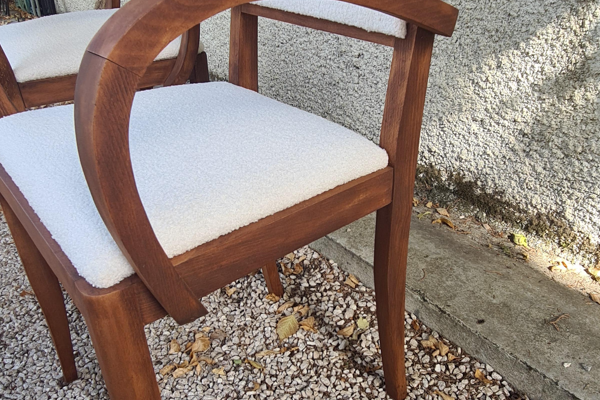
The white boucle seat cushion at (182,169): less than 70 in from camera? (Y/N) Y
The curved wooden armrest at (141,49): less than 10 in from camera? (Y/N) N
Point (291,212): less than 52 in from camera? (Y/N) Y
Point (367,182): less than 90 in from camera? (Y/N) Y
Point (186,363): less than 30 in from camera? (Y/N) N
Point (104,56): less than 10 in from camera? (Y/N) N
